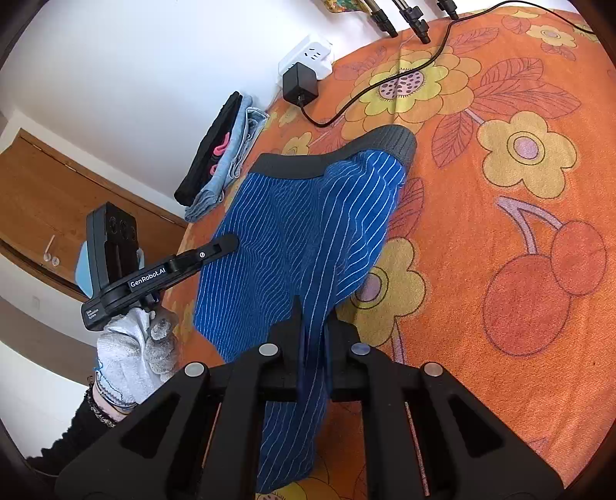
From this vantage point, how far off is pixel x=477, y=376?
Pixel x=477, y=376 is at a depth of 7.3 centimetres.
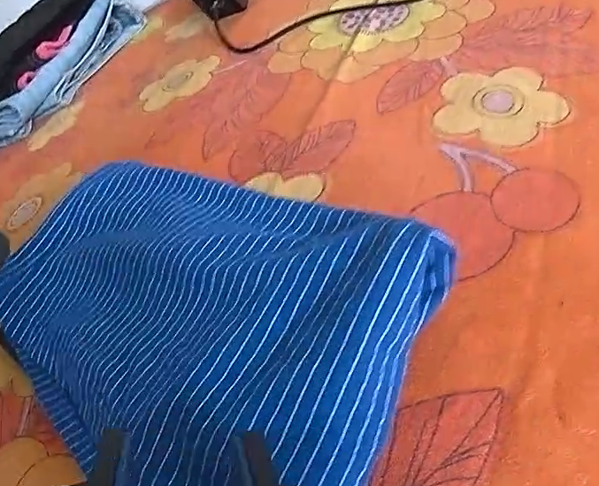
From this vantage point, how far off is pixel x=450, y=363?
Pixel x=450, y=363 is at a depth of 17.0 centimetres.
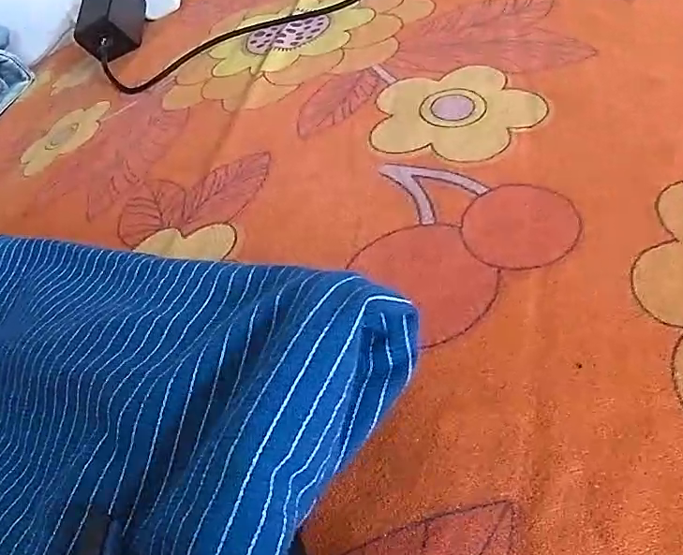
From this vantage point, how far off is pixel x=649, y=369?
Pixel x=649, y=369 is at a depth of 12.6 centimetres.
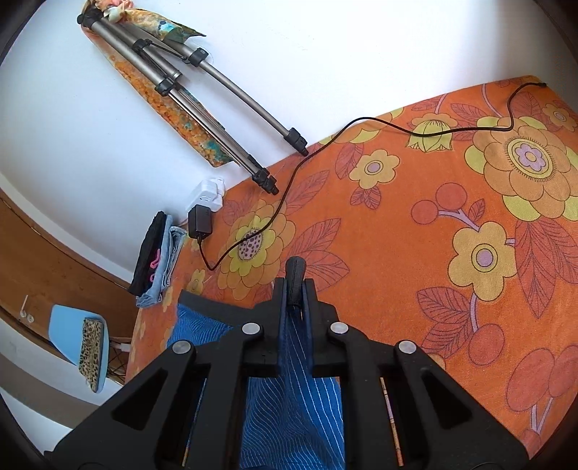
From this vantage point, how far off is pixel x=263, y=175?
Pixel x=263, y=175 is at a depth of 33.6 centimetres.
